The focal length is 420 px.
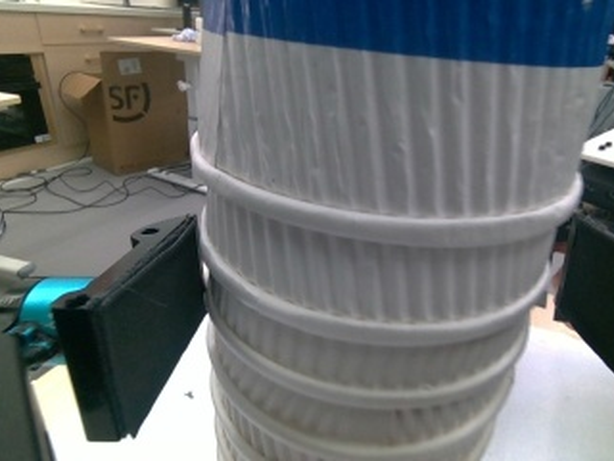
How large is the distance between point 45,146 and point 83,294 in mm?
2756

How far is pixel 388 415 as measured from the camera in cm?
6.6

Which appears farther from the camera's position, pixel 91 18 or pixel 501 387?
pixel 91 18

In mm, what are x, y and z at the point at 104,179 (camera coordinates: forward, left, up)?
(2360, 1098, 279)

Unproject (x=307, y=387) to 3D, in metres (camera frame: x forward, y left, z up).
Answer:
(0.065, 0.000, -0.024)

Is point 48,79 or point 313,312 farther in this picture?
point 48,79

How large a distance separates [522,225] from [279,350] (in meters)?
0.041

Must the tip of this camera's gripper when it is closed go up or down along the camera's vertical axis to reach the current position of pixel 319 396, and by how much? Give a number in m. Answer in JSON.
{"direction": "down", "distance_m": 0.020}

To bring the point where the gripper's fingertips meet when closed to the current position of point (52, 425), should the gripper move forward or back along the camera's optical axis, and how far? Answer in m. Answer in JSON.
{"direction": "forward", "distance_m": 0.247}

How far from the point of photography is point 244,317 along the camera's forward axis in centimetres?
7.1

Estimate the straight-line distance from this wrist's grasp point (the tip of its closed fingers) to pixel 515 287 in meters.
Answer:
0.051

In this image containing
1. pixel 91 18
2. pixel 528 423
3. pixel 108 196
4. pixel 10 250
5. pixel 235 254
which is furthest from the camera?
pixel 91 18

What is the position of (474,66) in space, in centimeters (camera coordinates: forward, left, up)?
(4.5, -1.9, 1.8)

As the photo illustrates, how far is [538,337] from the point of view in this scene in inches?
18.48

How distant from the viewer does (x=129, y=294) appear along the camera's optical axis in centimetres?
7.2

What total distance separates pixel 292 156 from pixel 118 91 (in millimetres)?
2498

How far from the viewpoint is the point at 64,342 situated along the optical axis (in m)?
0.068

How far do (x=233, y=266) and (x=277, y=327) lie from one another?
1.2 cm

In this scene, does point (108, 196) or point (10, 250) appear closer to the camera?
point (10, 250)

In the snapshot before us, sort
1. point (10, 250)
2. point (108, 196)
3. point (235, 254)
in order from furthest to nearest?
1. point (108, 196)
2. point (10, 250)
3. point (235, 254)

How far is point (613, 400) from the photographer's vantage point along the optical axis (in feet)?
1.277

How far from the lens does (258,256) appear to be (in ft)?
0.208

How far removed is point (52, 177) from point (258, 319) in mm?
2680

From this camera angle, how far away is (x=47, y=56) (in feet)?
7.390

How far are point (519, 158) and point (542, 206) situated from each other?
10mm

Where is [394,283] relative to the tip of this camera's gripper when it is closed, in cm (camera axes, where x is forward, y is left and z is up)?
(-5.5, 0.8, -0.1)

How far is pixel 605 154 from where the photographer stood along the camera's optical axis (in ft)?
0.901
